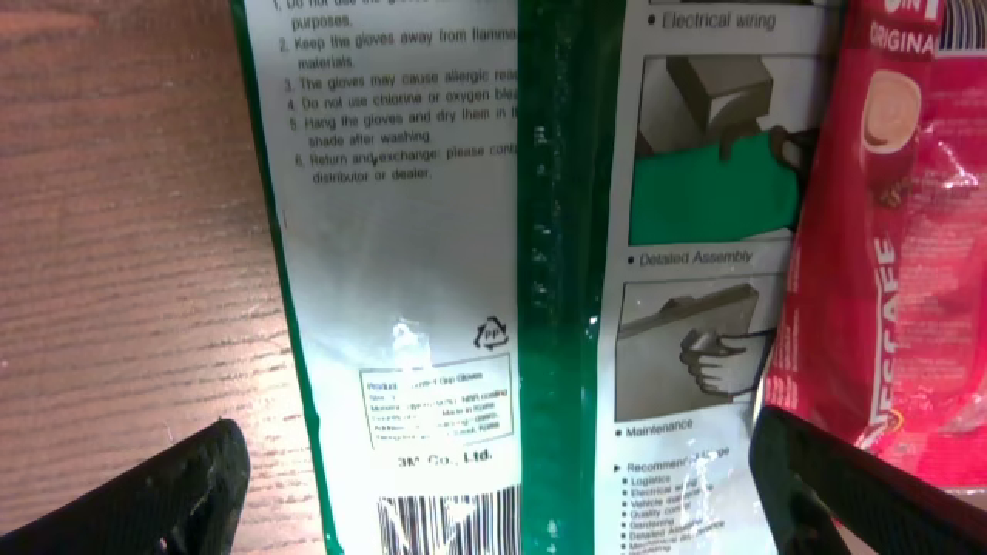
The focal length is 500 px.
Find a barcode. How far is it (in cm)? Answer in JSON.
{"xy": [460, 524], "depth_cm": 12.9}
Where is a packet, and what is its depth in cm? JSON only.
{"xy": [381, 77], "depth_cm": 9.2}
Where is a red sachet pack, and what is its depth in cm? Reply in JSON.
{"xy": [879, 363], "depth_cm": 10.5}
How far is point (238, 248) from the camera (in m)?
0.13
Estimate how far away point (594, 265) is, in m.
0.11
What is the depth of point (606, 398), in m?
0.12
